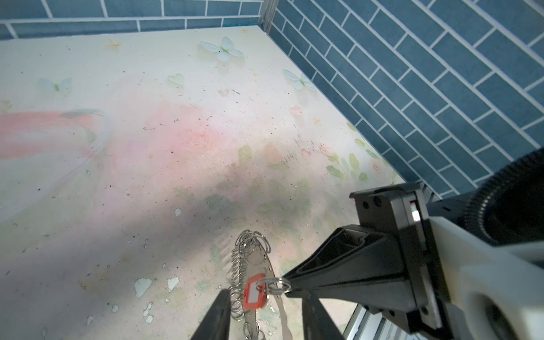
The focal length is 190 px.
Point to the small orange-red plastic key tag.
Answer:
[254, 293]

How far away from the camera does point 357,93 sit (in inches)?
22.66

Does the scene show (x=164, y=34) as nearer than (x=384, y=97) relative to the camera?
Yes

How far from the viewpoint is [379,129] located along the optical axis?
576 mm

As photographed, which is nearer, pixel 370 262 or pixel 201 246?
pixel 370 262

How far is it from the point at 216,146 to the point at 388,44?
493 mm

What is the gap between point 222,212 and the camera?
317 millimetres

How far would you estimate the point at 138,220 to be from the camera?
0.270 m

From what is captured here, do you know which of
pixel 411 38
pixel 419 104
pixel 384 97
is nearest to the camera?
pixel 411 38

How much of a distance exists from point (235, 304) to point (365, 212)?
8.40 inches

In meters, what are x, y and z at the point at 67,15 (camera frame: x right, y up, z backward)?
(-0.377, 0.298, -0.365)

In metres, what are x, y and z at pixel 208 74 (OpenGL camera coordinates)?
(-0.136, 0.240, -0.454)

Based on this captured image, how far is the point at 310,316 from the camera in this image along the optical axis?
7.4 centimetres

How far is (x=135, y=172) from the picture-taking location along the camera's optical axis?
0.297 m

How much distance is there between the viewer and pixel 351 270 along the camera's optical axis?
0.125 metres

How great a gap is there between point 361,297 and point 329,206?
296 mm

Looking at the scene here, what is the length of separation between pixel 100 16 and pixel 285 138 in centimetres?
45.2

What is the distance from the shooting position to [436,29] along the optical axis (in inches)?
16.29
